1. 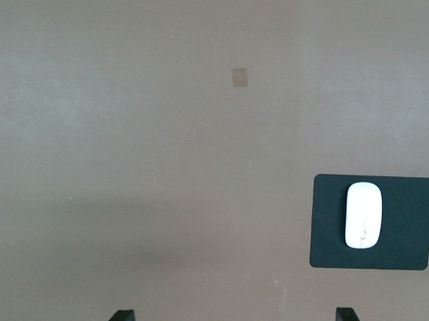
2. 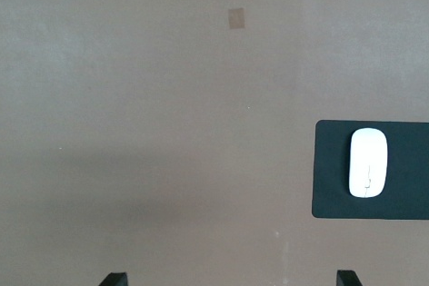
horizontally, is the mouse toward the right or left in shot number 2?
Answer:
Right
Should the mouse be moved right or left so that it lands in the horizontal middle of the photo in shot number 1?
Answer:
Left
